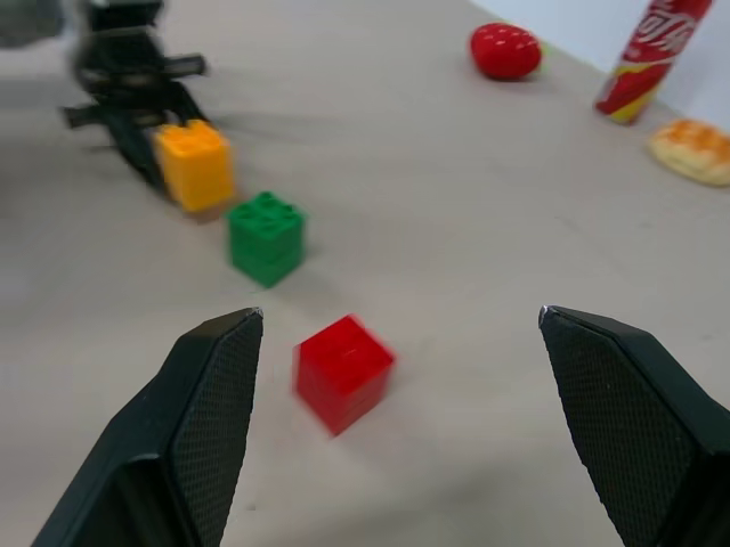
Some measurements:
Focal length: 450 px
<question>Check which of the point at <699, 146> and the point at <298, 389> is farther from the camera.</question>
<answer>the point at <699, 146></answer>
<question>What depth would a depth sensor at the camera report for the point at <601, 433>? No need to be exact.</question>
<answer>8 cm</answer>
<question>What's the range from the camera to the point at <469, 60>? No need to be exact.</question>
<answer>59 cm</answer>
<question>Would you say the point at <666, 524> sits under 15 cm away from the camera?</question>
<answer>yes</answer>
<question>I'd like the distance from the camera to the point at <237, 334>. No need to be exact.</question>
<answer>8 cm</answer>
